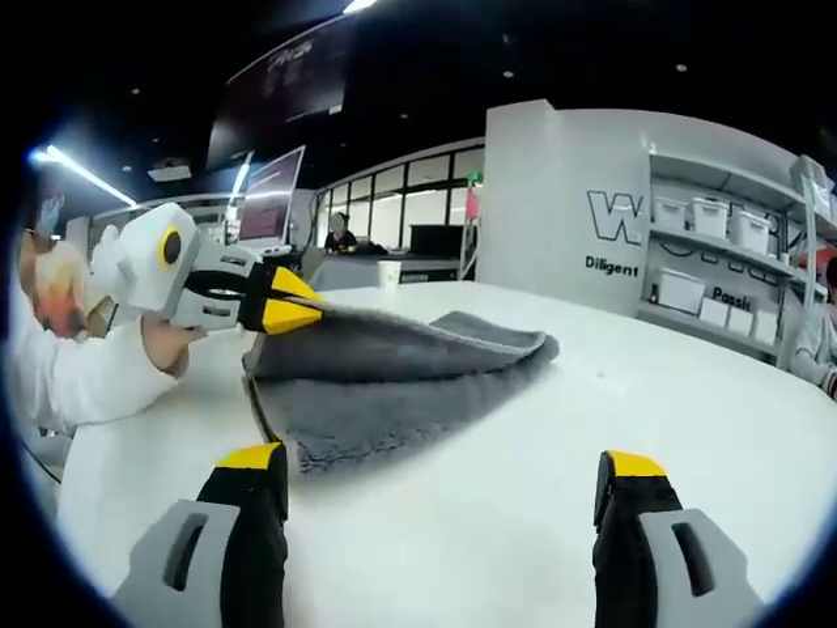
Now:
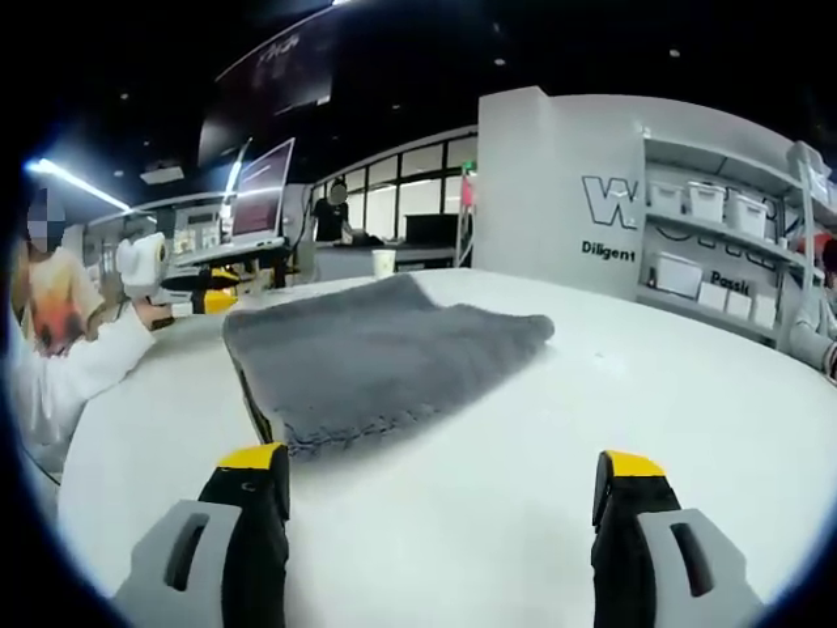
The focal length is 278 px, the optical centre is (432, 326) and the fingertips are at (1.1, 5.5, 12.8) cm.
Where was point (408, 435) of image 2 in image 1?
[415, 451]
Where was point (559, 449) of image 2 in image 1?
[560, 466]
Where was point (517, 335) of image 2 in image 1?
[521, 352]
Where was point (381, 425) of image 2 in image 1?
[391, 443]
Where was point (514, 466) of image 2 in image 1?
[518, 482]
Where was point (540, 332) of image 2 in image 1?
[545, 352]
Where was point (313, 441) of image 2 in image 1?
[325, 458]
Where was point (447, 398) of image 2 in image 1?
[455, 416]
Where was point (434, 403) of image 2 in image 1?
[442, 421]
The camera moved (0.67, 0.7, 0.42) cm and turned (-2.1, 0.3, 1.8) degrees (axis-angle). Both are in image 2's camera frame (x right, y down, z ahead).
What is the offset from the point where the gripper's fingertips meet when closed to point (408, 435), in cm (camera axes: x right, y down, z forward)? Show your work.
Match in image 1: (415, 451)
Lens distortion: small
Without the rotation = (415, 451) rotated by (2.1, -0.3, -1.8) degrees = (418, 439)
Parallax in x = 418 - 408 = 10 px
Pixels from centre = 418 - 432 = -14 px
Depth = (focal length * move right - pixels from centre * move ahead) / parallax = (278 * 0.67 - (-14) * 0.42) / 10 = (186.26 - (-5.88)) / 10 = 192.14 / 10 = 19.2 cm
Right of the camera: about -1.8 cm
Down from the camera: about 7.9 cm
Offset = (right, down, depth) - fingertips = (-1.8, 7.9, 19.2) - (1.1, 5.5, 12.8) = (-2.9, 2.4, 6.4) cm
Between the fingers? no
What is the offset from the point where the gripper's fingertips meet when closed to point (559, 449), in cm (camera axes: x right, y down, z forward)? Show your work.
Match in image 1: (560, 466)
Lens distortion: too large to triangulate
Depth by eye: about 16.8 cm
Right of the camera: about 8.9 cm
Down from the camera: about 8.7 cm
Offset = (right, down, depth) - fingertips = (8.9, 8.7, 16.8) - (1.1, 5.5, 12.8) = (7.8, 3.2, 4.0) cm
Between the fingers? no
